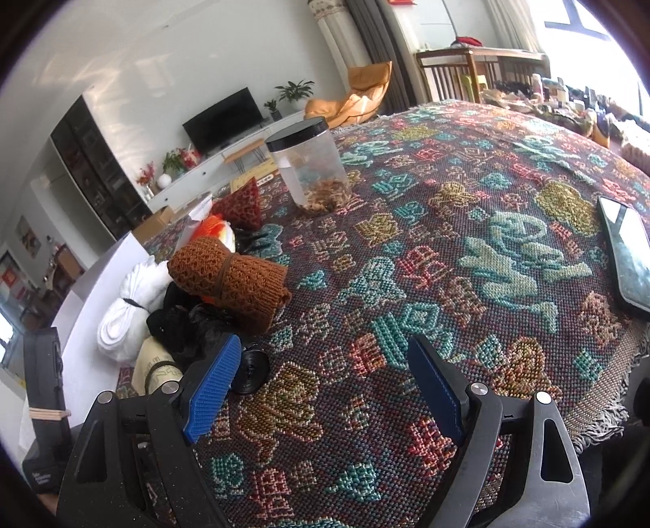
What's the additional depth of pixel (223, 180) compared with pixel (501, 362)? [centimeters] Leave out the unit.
252.0
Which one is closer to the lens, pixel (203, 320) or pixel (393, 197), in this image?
pixel (203, 320)
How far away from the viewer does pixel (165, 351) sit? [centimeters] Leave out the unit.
20.6
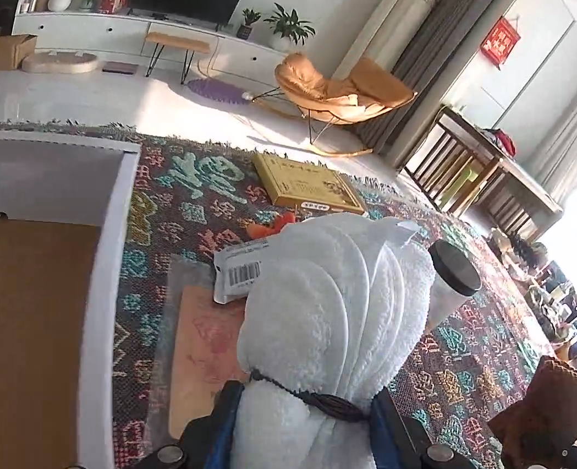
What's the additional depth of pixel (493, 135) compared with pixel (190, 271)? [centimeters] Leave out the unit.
189.4
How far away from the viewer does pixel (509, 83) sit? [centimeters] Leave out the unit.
231.5
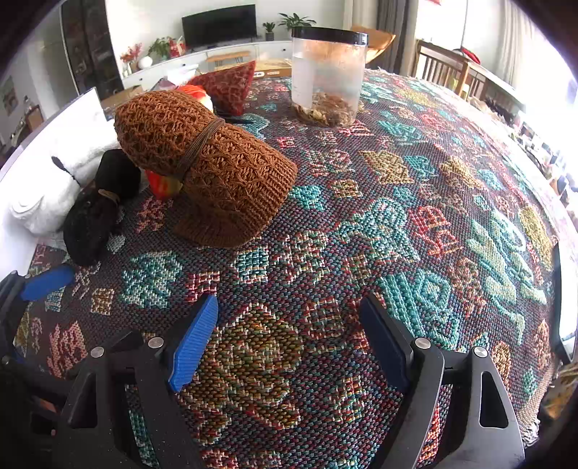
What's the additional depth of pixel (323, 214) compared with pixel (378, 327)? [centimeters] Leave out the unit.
6.8
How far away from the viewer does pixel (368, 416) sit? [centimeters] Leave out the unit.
7.9
